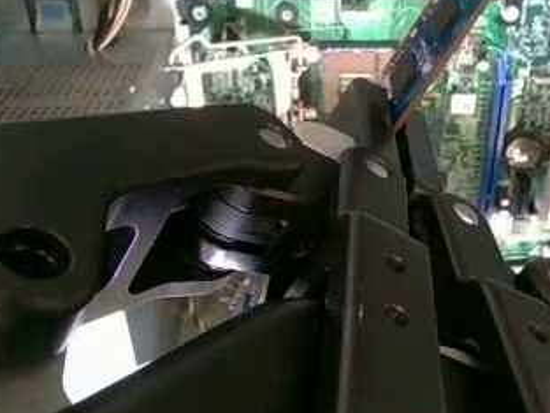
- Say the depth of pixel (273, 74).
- 360 millimeters
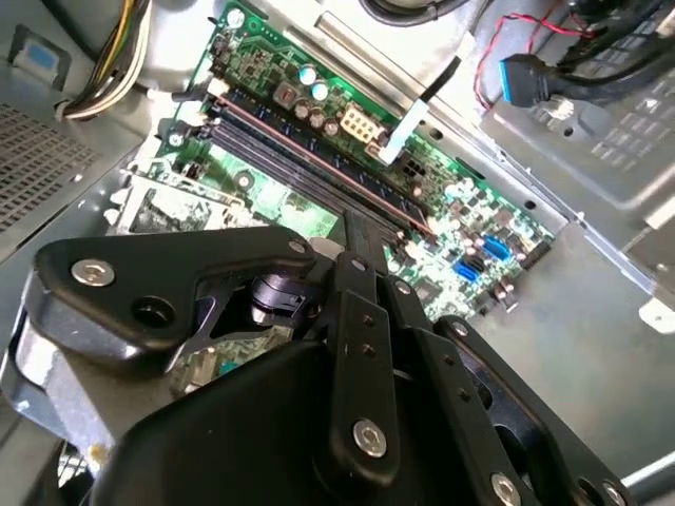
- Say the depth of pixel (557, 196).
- 169 millimeters
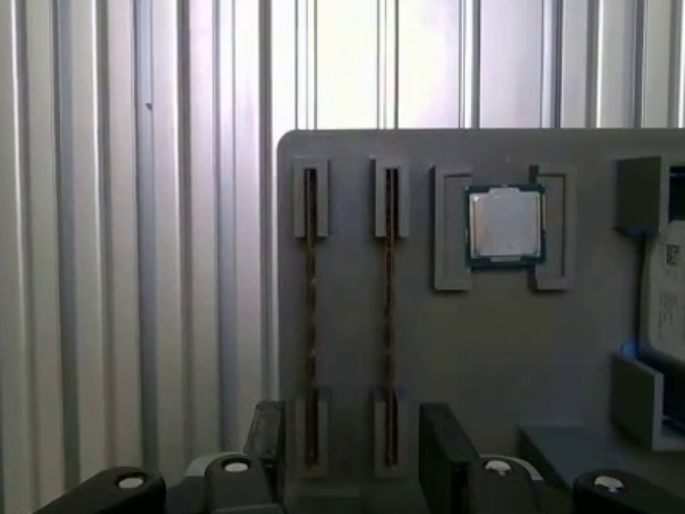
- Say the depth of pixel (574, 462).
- 278 millimeters
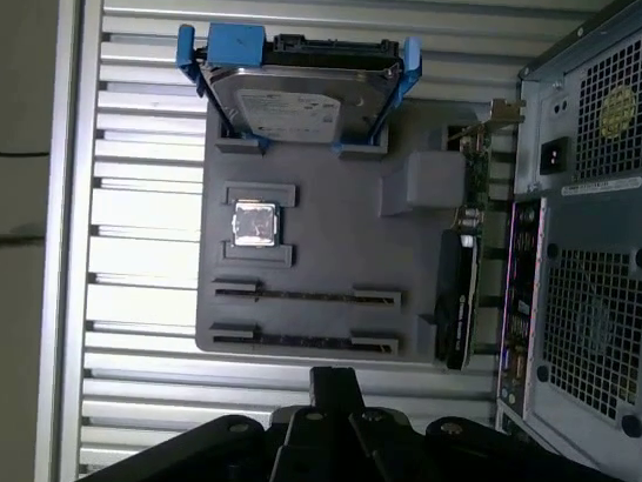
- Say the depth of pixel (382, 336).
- 364 millimeters
